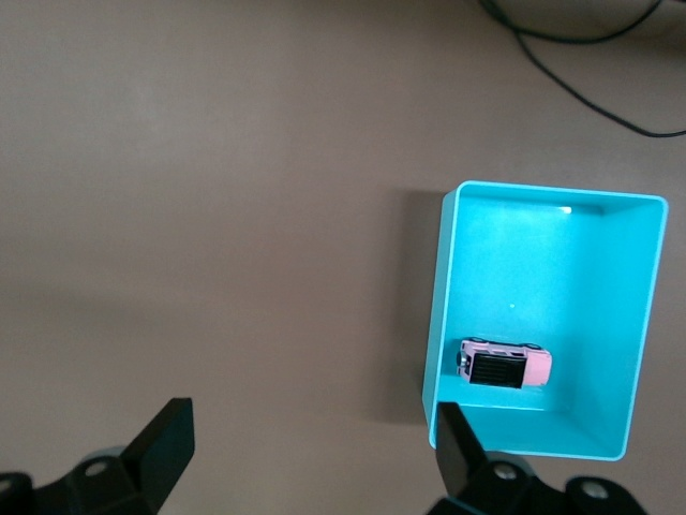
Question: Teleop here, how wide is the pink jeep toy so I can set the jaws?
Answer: 2.2 inches

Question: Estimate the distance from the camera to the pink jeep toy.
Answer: 20.7 inches

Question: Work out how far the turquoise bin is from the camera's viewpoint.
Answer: 22.2 inches

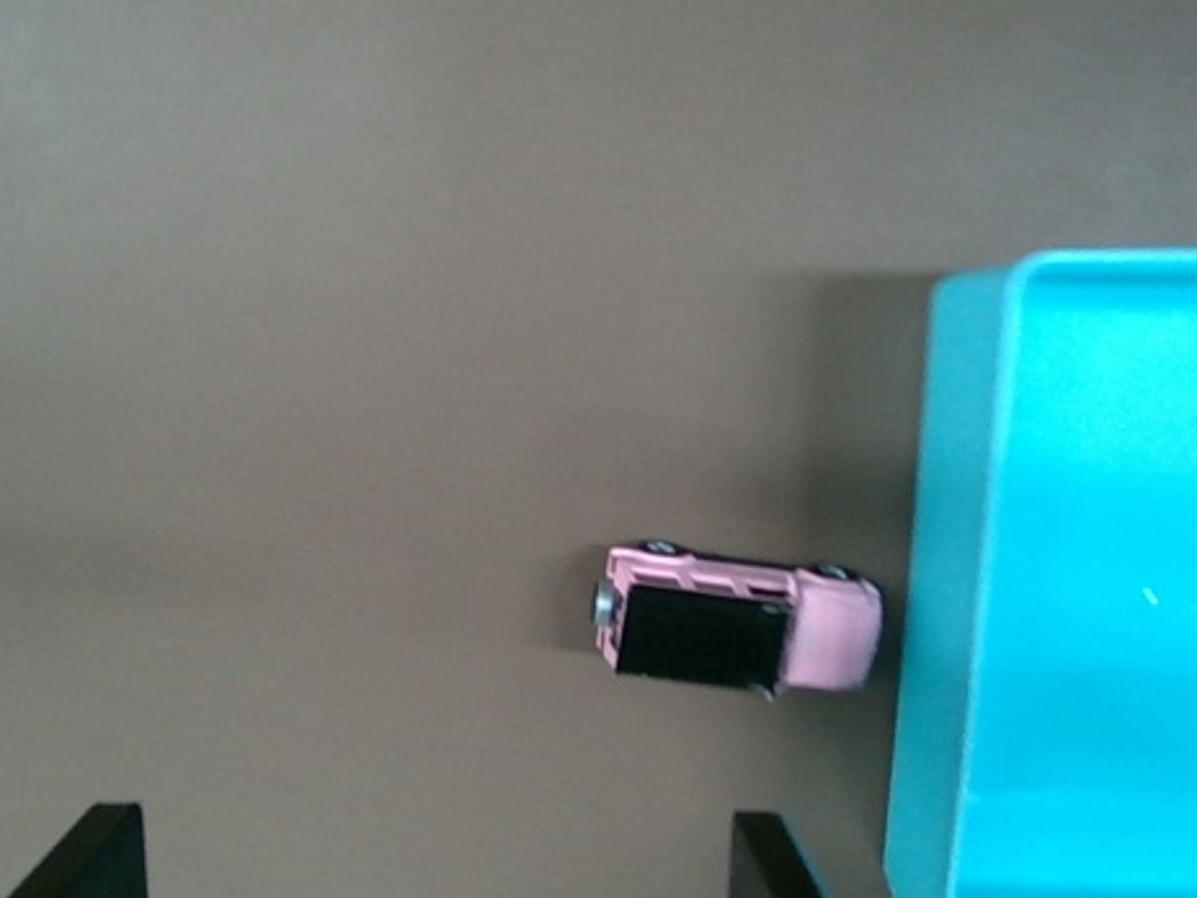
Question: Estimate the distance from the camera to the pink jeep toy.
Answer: 16.7 inches

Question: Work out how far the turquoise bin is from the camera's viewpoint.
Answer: 18.6 inches

